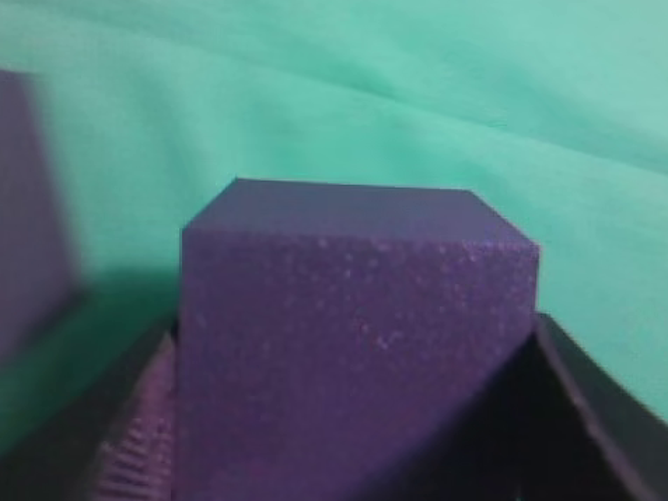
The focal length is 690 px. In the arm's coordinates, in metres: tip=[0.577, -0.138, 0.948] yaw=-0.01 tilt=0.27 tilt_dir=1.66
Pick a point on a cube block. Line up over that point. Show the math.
Cube block: at (350, 336)
Where the gripper would land: (346, 313)
Offset right in the picture ≈ 0.000 m
Offset up in the picture ≈ 0.002 m
Picture right, in the arm's axes = (cos(yaw), sin(yaw)) = (cos(-0.01), sin(-0.01)) = (1.000, -0.010)
Picture up, in the arm's axes = (-sin(yaw), cos(yaw)) = (0.010, 1.000)
Move = offset right × picture right + offset up × picture up = 0.000 × (1.000, -0.010) + 0.002 × (0.010, 1.000) = (0.000, 0.002) m
New position = tip + move = (0.577, -0.138) + (0.000, 0.002) = (0.577, -0.136) m
Length of the move = √(0.000² + 0.002²) = 0.002 m
Lined up to begin with (within 0.02 m)? 0.002 < 0.02, so yes
